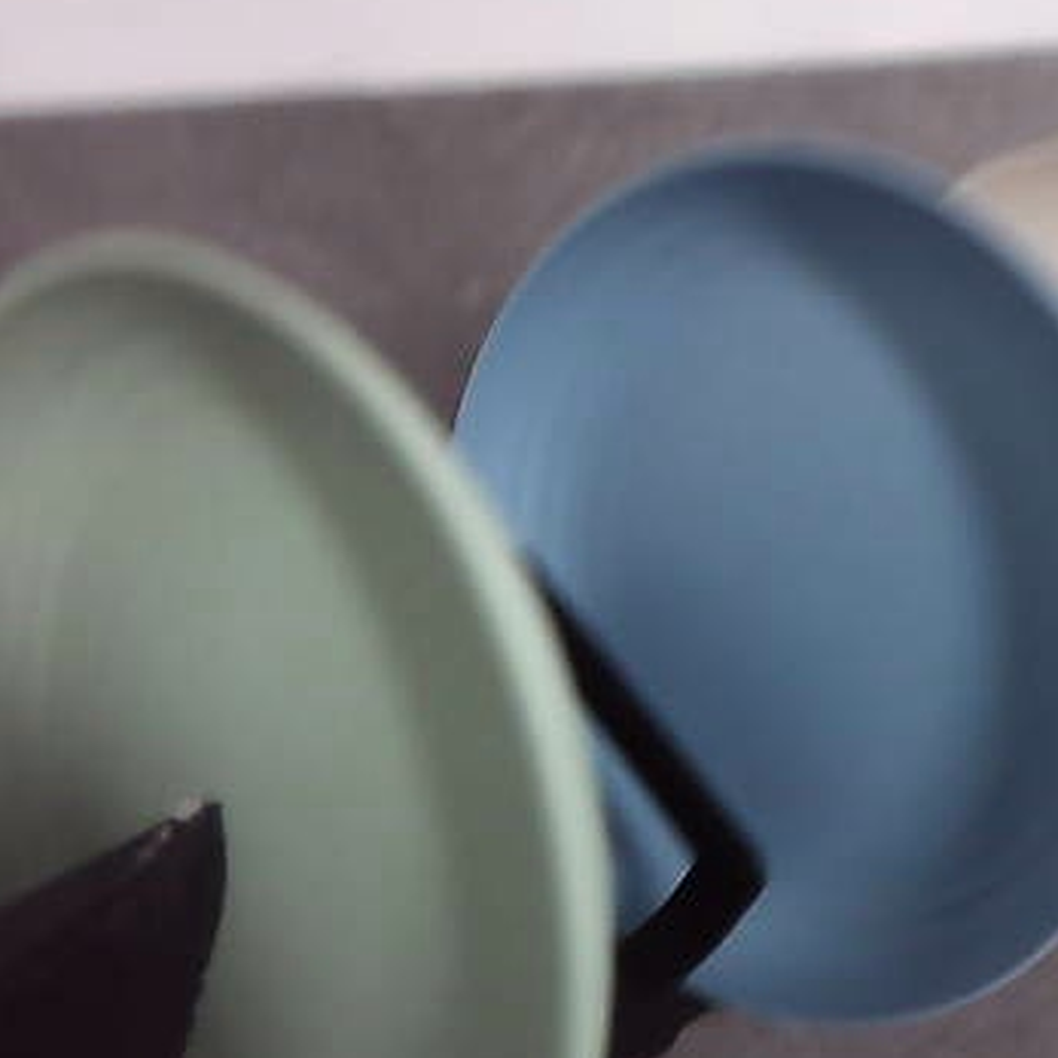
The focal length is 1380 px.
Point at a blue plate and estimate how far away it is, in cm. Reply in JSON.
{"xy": [806, 443], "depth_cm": 32.7}
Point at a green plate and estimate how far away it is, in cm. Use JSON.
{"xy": [190, 562], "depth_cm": 23.8}
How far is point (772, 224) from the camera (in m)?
0.320
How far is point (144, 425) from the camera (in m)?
0.239
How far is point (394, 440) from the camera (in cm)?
19.6
